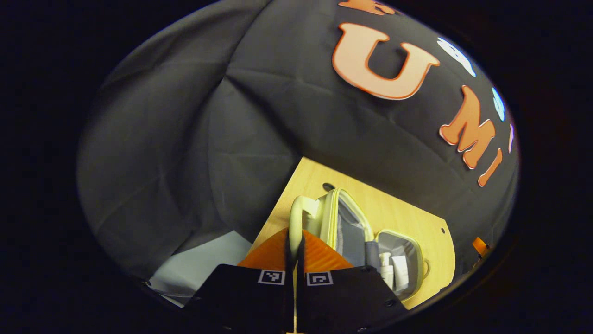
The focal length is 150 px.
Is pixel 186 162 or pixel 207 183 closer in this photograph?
pixel 186 162

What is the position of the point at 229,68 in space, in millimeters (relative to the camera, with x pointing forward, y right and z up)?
(374, -240, 413)

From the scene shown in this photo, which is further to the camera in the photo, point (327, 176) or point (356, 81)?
point (327, 176)

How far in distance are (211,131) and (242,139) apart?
13.0 centimetres

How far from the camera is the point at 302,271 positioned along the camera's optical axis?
7.2 centimetres

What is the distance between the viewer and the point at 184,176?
1.462ft

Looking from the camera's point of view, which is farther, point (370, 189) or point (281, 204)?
point (370, 189)

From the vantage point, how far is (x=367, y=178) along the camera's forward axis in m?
0.605

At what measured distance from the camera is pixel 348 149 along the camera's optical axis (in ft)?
1.762

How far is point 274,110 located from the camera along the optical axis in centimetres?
50.6

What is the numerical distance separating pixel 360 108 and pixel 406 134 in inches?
7.76

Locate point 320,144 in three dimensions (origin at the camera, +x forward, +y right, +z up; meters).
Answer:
(0.568, 0.099, 0.111)

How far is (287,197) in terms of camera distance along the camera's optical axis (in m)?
0.448

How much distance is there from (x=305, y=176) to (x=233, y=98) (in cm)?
43.7

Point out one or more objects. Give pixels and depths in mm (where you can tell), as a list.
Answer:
- wooden table (399,208): 562 mm
- suitcase (357,232)

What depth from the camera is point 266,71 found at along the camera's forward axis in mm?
400

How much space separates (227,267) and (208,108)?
54.8 centimetres

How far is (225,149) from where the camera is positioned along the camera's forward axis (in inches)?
21.19
